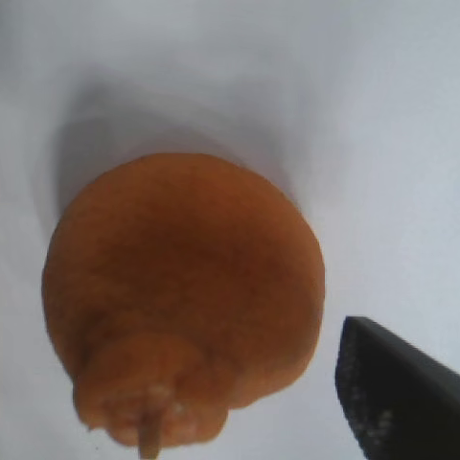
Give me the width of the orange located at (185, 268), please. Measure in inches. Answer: 3.2 inches.
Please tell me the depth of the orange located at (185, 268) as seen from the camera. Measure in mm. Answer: 122 millimetres.
